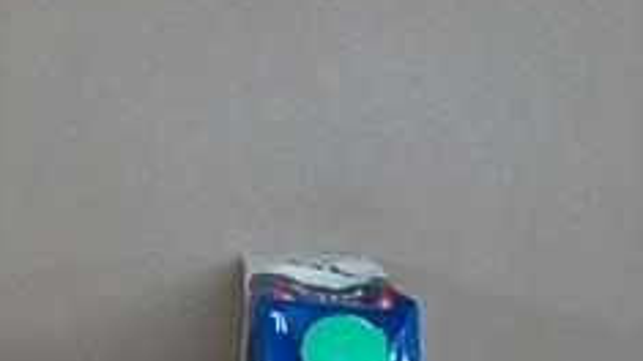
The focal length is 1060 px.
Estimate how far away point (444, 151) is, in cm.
64.1
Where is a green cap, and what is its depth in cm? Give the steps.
Position in the image: (346, 351)
Edges: (302, 354), (387, 354)
Apparent span = 387 - 302 = 85 px
True span: about 3.5 cm
Distance from the camera = focal length * true span / apparent span = 1060 * 3.5 / 85 = 43.6 cm
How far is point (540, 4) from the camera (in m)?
0.64
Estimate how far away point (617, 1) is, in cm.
64.0
